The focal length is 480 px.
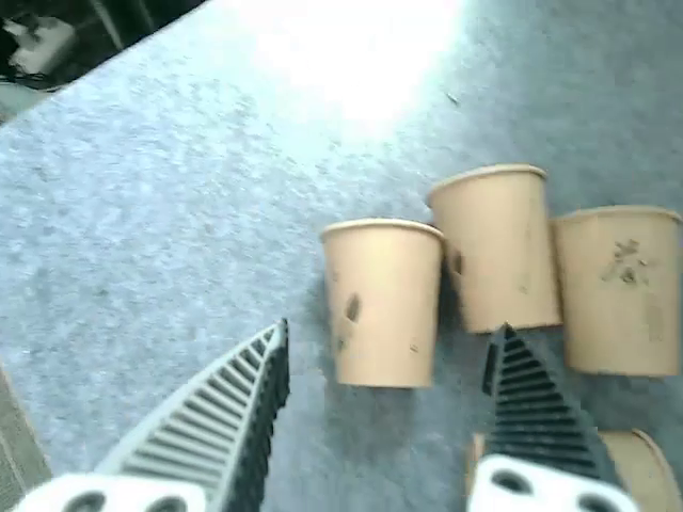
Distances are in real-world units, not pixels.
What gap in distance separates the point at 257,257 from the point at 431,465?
158 millimetres

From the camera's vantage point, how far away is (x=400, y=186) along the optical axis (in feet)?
1.02

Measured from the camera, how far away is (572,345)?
25.5 centimetres

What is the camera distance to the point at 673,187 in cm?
31.3

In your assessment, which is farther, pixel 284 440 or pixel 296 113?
pixel 296 113

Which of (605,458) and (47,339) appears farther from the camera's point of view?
(47,339)

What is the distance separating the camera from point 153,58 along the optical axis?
0.34 meters

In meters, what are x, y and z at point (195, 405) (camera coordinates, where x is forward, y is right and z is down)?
(0.094, -0.026, 0.030)

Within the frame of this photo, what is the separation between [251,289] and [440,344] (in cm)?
11.9

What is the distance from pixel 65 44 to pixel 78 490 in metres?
1.19

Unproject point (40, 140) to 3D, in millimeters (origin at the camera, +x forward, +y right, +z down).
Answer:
(323, -192, -74)

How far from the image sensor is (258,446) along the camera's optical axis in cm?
9.9

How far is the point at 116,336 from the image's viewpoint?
0.954 feet

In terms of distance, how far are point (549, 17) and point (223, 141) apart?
237 millimetres

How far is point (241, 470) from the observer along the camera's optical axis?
8.5 cm

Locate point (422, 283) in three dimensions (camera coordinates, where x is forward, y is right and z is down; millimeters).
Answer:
(235, 44, 15)

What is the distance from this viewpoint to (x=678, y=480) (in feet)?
0.90

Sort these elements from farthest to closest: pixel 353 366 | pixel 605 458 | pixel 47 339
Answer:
pixel 47 339
pixel 353 366
pixel 605 458

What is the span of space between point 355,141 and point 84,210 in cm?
18.0

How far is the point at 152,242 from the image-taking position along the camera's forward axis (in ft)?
1.00

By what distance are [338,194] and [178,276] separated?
0.368 ft

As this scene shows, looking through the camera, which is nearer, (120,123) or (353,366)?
(353,366)

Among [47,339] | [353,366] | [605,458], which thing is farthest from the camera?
[47,339]
